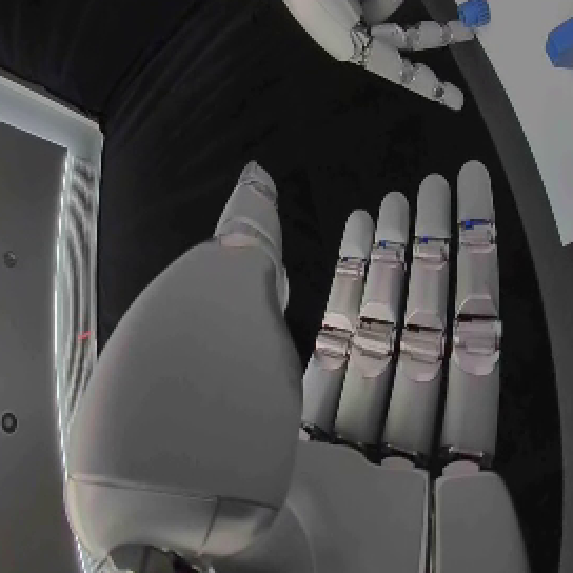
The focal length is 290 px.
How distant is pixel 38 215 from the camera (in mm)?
1171

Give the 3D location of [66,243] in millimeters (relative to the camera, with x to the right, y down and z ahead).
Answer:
(-1205, -182, 1278)

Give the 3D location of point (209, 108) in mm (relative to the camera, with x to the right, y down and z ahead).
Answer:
(-271, -507, 917)

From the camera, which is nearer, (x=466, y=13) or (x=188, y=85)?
(x=466, y=13)

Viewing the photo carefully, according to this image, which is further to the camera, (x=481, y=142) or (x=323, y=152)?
(x=323, y=152)

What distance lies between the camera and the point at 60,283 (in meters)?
1.233

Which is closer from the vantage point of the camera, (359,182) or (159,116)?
(359,182)

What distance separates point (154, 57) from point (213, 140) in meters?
0.818

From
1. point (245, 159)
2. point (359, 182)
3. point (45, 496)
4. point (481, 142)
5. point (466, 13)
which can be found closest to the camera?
point (466, 13)

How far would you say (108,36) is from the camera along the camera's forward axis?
1.086 m

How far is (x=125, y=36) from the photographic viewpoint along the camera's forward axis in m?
1.128

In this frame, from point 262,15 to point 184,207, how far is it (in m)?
0.611

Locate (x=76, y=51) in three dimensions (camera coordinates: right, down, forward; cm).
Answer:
(-112.3, -100.8, 107.5)

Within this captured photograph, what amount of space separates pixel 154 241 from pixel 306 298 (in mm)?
696

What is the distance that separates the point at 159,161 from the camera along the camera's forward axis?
107.7 cm

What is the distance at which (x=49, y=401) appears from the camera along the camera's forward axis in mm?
1111

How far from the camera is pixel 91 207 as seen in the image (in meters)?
1.417

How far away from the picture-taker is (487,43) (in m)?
0.181

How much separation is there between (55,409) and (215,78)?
1.479 metres

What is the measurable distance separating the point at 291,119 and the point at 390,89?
266 millimetres

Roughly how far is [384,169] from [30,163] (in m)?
1.751

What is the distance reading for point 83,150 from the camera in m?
1.394

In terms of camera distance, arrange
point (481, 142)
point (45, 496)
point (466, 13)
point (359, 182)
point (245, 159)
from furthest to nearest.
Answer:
point (45, 496), point (245, 159), point (359, 182), point (481, 142), point (466, 13)
